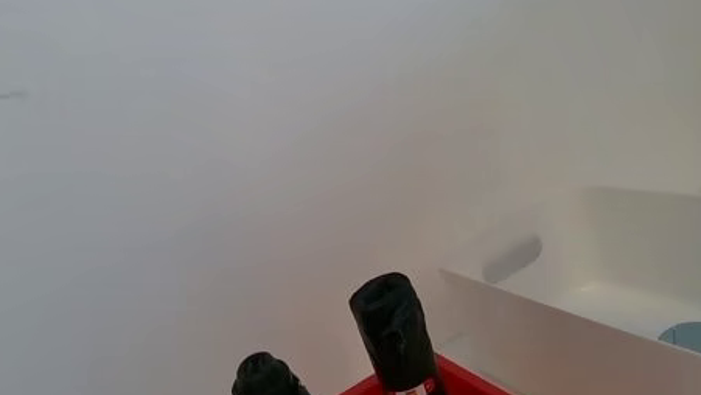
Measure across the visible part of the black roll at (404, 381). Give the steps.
True size ≈ 3.9 cm
Edges: (385, 389), (437, 369)
Size in the image = √((437 - 385)² + (389 - 369)²) = 56 px
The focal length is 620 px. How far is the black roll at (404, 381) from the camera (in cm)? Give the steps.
Depth = focal length · true size / size in the image = 620 · 3.9 / 56 = 43.2 cm
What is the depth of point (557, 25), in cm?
63.9
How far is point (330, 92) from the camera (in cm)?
52.7
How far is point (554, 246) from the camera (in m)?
0.621
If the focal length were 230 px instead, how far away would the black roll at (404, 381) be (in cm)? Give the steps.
Depth = focal length · true size / size in the image = 230 · 3.9 / 56 = 16.0 cm
